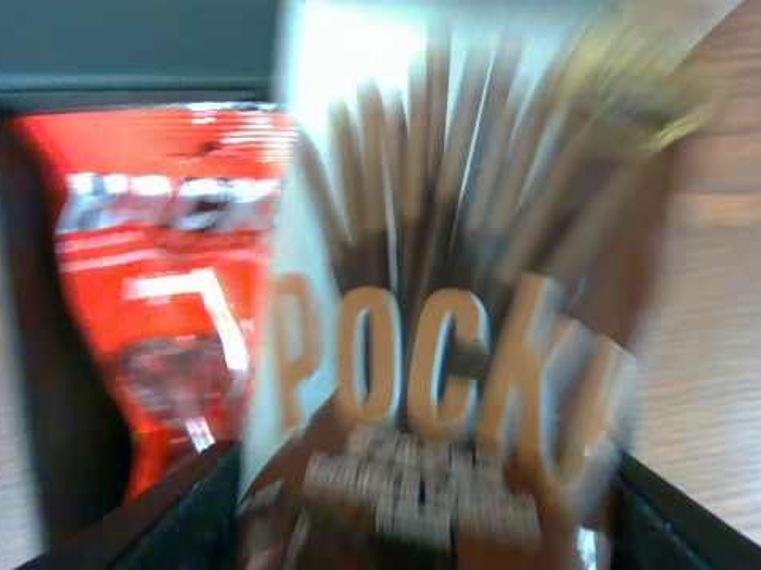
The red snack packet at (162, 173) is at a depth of 6.3 inches.
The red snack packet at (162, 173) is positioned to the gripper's left.
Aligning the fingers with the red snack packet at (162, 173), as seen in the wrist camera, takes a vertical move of 1.3 inches up.
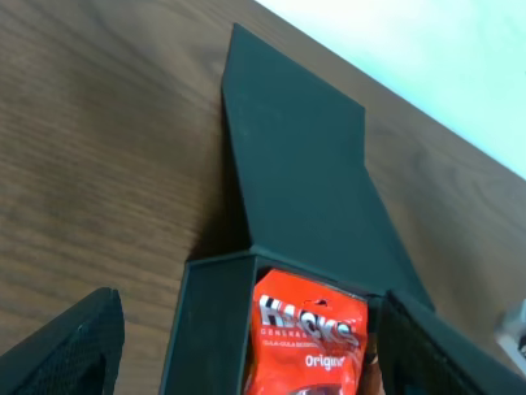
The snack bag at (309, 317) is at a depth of 11.5 inches.
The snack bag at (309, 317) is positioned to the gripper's right.
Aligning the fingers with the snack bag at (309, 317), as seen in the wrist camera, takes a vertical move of 6.0 inches down.
